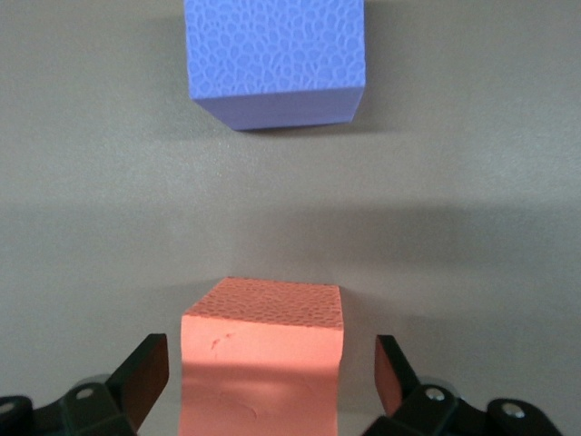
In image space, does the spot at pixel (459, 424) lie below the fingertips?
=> Yes
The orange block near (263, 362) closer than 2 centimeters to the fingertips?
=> No
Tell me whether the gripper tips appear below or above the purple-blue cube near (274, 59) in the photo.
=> Below
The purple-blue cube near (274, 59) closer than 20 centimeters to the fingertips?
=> Yes
